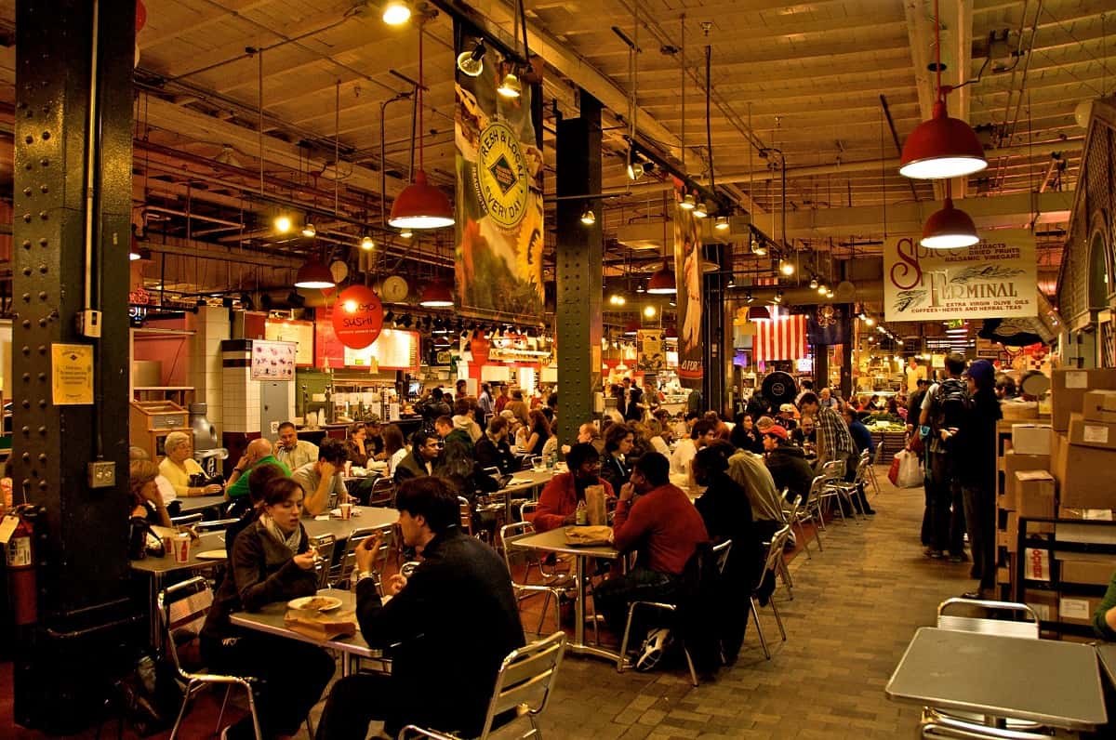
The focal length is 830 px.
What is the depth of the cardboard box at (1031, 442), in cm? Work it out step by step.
Edge pixels: (1010, 440), (1050, 440)
Real size ~ 26.4 cm
Apparent size = 1050 - 1010 = 40 px
Distance = focal length * real size / apparent size = 830 * 26.4 / 40 = 547.8 cm
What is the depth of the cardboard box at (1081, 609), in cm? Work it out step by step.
Edge pixels: (1058, 605), (1096, 608)
Real size ~ 21.1 cm
Apparent size = sqrt((1096 - 1058)**2 + (608 - 605)**2) = 38 px
Distance = focal length * real size / apparent size = 830 * 21.1 / 38 = 460.9 cm
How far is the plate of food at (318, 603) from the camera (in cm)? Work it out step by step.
Edge pixels: (289, 601), (341, 605)
Real size ~ 22.7 cm
Apparent size = sqrt((341 - 289)**2 + (605 - 601)**2) = 52 px
Distance = focal length * real size / apparent size = 830 * 22.7 / 52 = 362.3 cm
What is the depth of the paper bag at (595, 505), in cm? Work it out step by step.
Edge pixels: (596, 484), (597, 525)
Real size ~ 29.1 cm
Apparent size = sqrt((597 - 596)**2 + (525 - 484)**2) = 41 px
Distance = focal length * real size / apparent size = 830 * 29.1 / 41 = 589.1 cm
